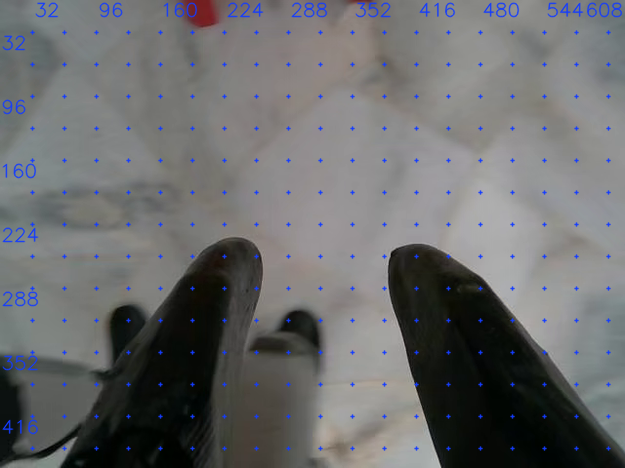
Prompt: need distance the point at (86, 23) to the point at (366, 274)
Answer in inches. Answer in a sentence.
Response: The point at (86, 23) and the point at (366, 274) are 29.1in apart.

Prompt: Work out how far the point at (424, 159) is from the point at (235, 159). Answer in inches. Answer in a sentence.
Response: From the point at (424, 159) to the point at (235, 159) it is 12.0in.

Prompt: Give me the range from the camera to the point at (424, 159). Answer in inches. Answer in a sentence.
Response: From where the picture was taken, the point at (424, 159) is about 24.5in away.

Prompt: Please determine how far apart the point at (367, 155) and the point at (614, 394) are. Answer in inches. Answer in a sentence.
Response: The direct distance between the point at (367, 155) and the point at (614, 394) works out to 20.1in.

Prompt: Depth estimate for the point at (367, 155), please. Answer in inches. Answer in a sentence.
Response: The depth of the point at (367, 155) is 24.8in.

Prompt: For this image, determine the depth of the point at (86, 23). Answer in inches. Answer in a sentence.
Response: The picture puts the point at (86, 23) at a depth of 30.8in.

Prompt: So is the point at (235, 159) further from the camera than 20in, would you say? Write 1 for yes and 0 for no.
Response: 1

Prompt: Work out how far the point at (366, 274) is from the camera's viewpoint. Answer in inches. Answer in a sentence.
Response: The distance from the camera to the point at (366, 274) is 24.2in.

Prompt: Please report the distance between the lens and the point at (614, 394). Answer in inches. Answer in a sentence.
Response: Measured from the camera, the point at (614, 394) is 22.7in away.

